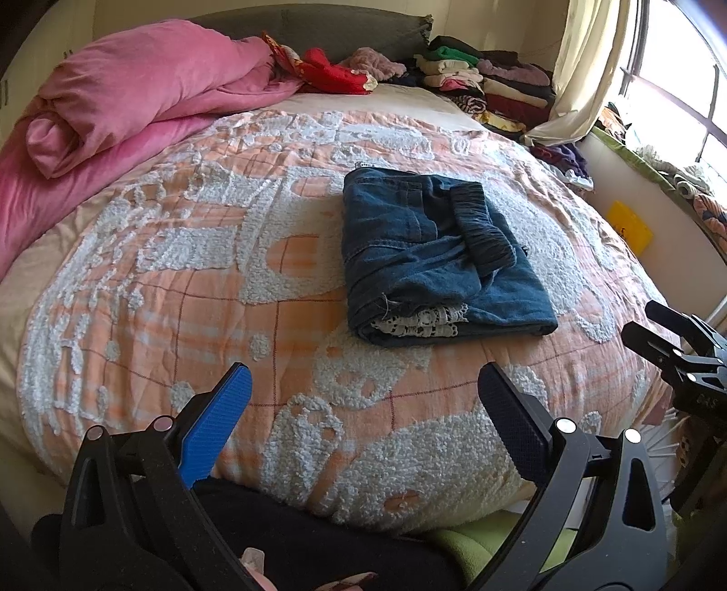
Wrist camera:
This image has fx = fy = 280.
Prompt: How far from the camera would you say point (285, 190) is?
Response: 313 mm

Prompt: What's the camera's distance to point (149, 150)?
Response: 391 mm

Prompt: Does point (460, 212) sit beyond the 300 mm mark from the camera? True or false?
Response: false

